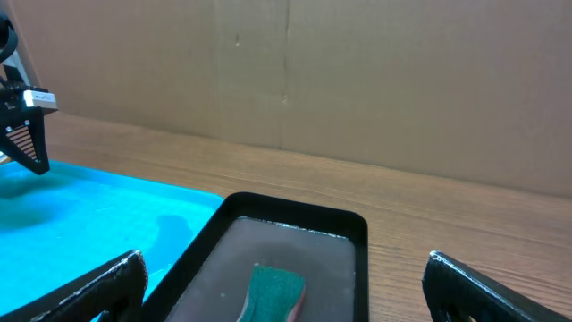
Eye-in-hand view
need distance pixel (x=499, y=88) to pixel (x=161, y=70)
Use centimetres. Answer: about 67.8 centimeters
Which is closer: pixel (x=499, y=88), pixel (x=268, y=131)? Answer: pixel (x=499, y=88)
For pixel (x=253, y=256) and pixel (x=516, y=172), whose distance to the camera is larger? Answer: pixel (x=516, y=172)
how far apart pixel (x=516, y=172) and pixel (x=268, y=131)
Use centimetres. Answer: about 49.2 centimeters
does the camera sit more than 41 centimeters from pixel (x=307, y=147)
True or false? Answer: true
